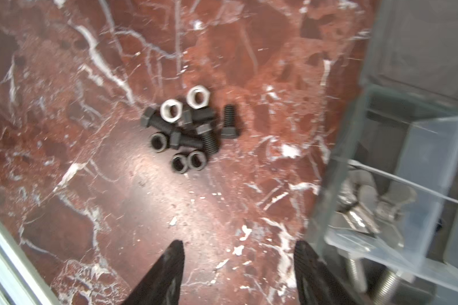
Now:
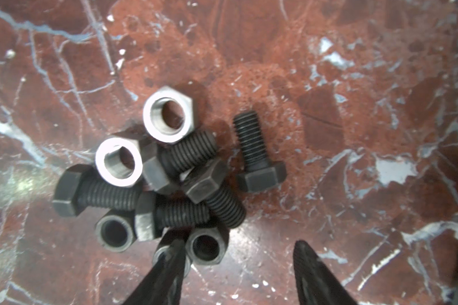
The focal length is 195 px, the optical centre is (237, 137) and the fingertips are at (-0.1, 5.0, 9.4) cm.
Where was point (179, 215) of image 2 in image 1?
[189, 141]
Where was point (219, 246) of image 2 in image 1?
[202, 161]
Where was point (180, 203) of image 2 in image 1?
[191, 137]
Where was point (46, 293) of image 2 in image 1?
[106, 170]
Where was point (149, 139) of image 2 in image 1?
[186, 105]
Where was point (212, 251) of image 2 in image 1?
[198, 163]
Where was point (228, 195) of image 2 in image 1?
[213, 137]
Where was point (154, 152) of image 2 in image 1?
[188, 109]
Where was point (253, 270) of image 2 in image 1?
[215, 184]
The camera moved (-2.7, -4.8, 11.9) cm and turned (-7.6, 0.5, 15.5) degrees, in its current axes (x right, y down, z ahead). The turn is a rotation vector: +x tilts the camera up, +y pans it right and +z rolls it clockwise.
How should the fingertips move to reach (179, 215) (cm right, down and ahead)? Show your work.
Match in image 1: (189, 141)
Lens distortion: small
Corrected for the turn = (189, 141) rotated by (7.6, -0.5, -15.5) degrees = (186, 128)
Shift in y = 128 − 215 = -87 px
Pixels from centre = 128 − 137 = -9 px
Depth = (focal length × move down − pixels from centre × move ahead) ÷ shift = (195 × (-4.8) − (-9) × 11.9) ÷ (-87) = (-936 − (-107.1)) ÷ (-87) = -828.9 ÷ (-87) = 9.5 cm
Right of the camera ≈ -2.8 cm
Down from the camera ≈ 3.6 cm
Offset = (right, down, depth) − fingertips = (-2.8, 3.6, 9.5) − (-0.1, 5.0, 9.4) = (-2.7, -1.4, 0.1) cm
Would the fingertips close on that exact spot? maybe
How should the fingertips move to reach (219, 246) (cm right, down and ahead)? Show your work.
Match in image 1: (202, 161)
Lens distortion: small
Corrected for the turn = (202, 161) rotated by (7.6, -0.5, -15.5) degrees = (205, 144)
Shift in y = 144 − 246 = -102 px
Pixels from centre = 144 − 137 = 7 px
Depth = (focal length × move down − pixels from centre × move ahead) ÷ shift = (195 × (-4.8) − 7 × 11.9) ÷ (-102) = (-936 − 83.3) ÷ (-102) = -1019.3 ÷ (-102) = 10.0 cm
Right of the camera ≈ -0.9 cm
Down from the camera ≈ 5.2 cm
Offset = (right, down, depth) − fingertips = (-0.9, 5.2, 10.0) − (-0.1, 5.0, 9.4) = (-0.8, 0.2, 0.6) cm
Would the fingertips close on that exact spot? yes
